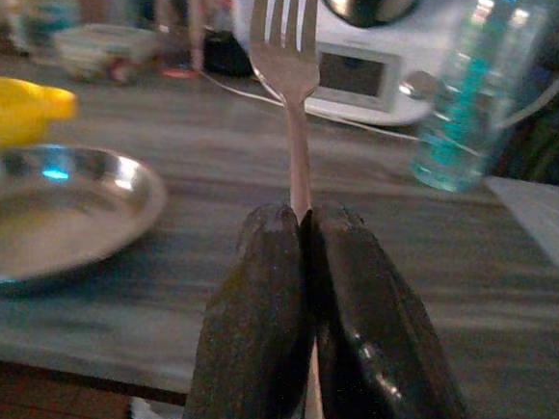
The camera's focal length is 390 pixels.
Input: Which is closest to the camera between the spot at pixel column 173, row 318 and the silver fork at column 289, row 59? Reply in plain English.
Output: Of the spot at pixel column 173, row 318 and the silver fork at column 289, row 59, the one in front from the camera's view is the silver fork at column 289, row 59.
Input: Depth reading at the spot at pixel column 346, row 217? Reply in plain English.
Output: Along the camera's viewing axis, the spot at pixel column 346, row 217 is 3.3 in out.
Input: Give an estimate of the distance between the spot at pixel column 346, row 217 and the silver fork at column 289, row 59. Reply in plain English.
Output: The real-world distance between the spot at pixel column 346, row 217 and the silver fork at column 289, row 59 is approximately 3.1 in.
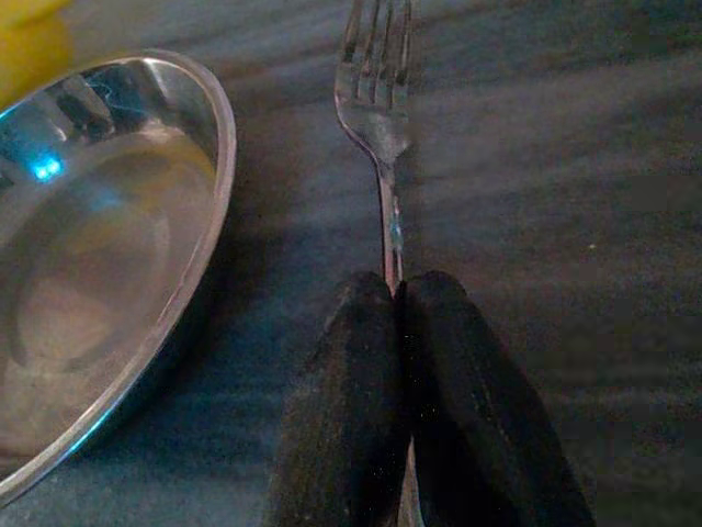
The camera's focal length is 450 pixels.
Input: Which is closest to the camera between the metal fork at column 378, row 122 and the spot at pixel column 661, row 356? Reply in plain English.
Output: Of the metal fork at column 378, row 122 and the spot at pixel column 661, row 356, the one in front from the camera's view is the spot at pixel column 661, row 356.
Input: Depth reading at the spot at pixel column 306, row 78? Reply in plain English.
Output: Along the camera's viewing axis, the spot at pixel column 306, row 78 is 6.2 in out.
Input: Give an estimate of the distance between the metal fork at column 378, row 122 and the spot at pixel column 661, row 356. Reply in plain English.
Output: The real-world distance between the metal fork at column 378, row 122 and the spot at pixel column 661, row 356 is approximately 3.7 in.
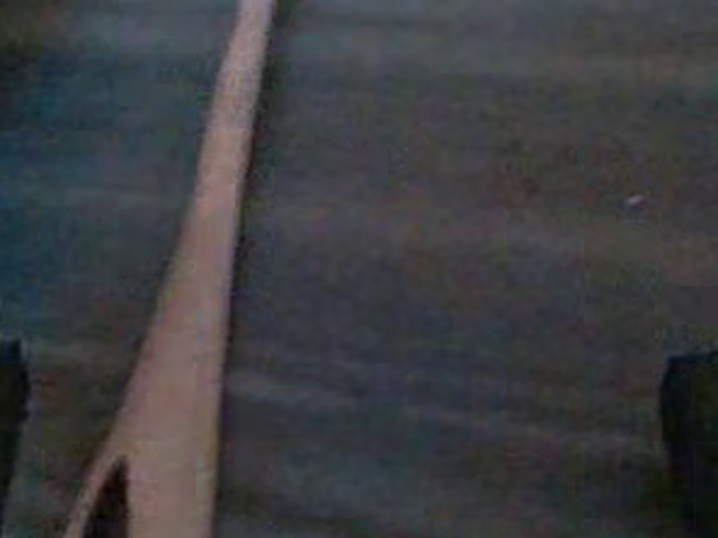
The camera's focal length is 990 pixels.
Input: Depth reading at the spot at pixel column 449, row 93? Reply in plain English.
Output: Along the camera's viewing axis, the spot at pixel column 449, row 93 is 5.0 in out.
Input: Give an estimate of the distance between the fork at column 200, row 277 and the spot at pixel column 185, row 420. Reply in plain English.
Output: The real-world distance between the fork at column 200, row 277 and the spot at pixel column 185, row 420 is approximately 0.7 in.
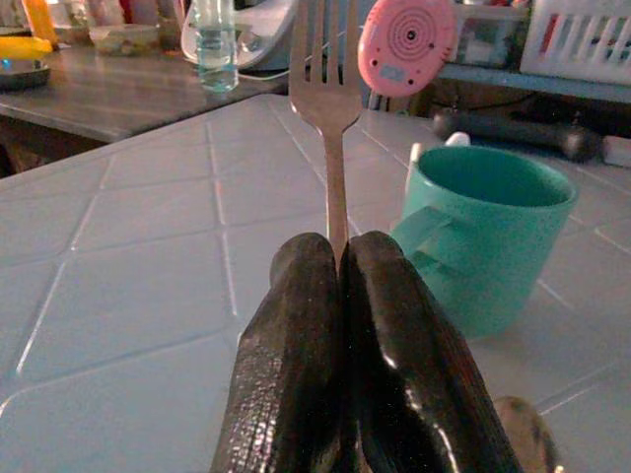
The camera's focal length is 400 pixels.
Input: Depth reading at the spot at pixel column 190, row 399? Reply in plain English.
Output: Along the camera's viewing axis, the spot at pixel column 190, row 399 is 7.0 in out.
Input: Give an estimate of the distance between the spot at pixel column 38, row 442 and the fork at column 327, row 107. Reply in plain English.
Output: The real-world distance between the spot at pixel column 38, row 442 and the fork at column 327, row 107 is approximately 6.7 in.
